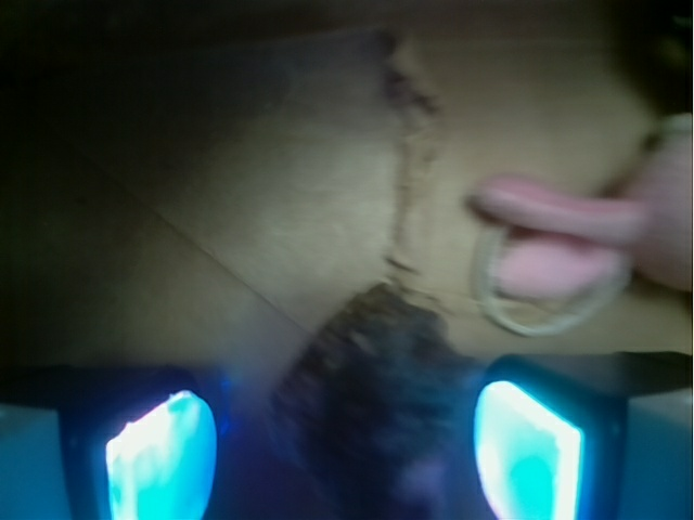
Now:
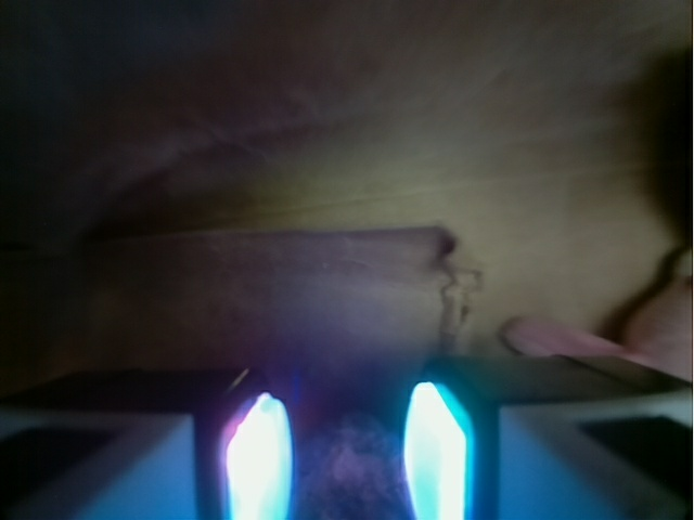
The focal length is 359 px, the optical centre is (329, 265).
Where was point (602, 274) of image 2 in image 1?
[581, 135]
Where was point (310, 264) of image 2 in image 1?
[251, 104]
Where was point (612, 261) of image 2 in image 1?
[591, 122]
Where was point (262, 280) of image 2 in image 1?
[198, 119]
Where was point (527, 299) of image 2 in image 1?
[497, 155]
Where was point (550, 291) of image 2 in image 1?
[523, 149]
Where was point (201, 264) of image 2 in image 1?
[133, 101]
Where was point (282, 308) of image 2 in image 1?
[218, 151]
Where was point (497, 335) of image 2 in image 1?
[464, 193]
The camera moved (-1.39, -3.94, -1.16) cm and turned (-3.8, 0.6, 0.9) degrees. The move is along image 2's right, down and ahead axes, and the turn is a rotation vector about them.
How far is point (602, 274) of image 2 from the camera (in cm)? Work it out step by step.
In image 1: (581, 135)
Lens distortion: too large to triangulate
Estimated depth ≈ 9.0 cm
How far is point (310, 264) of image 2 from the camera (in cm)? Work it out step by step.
In image 1: (251, 104)
Lens distortion: small
Corrected for the turn = (251, 104) rotated by (3.8, -0.6, -0.9) degrees = (242, 75)
Shift in y = 75 - 264 = -189 px
Pixels from centre = 75 - 265 = -190 px
Depth = (focal length × move down - pixels from centre × move ahead) / shift = (359 × (-3.94) - (-190) × (-1.16)) / (-189) = (-1414.46 - 220.4) / (-189) = -1634.86 / (-189) = 8.7 cm
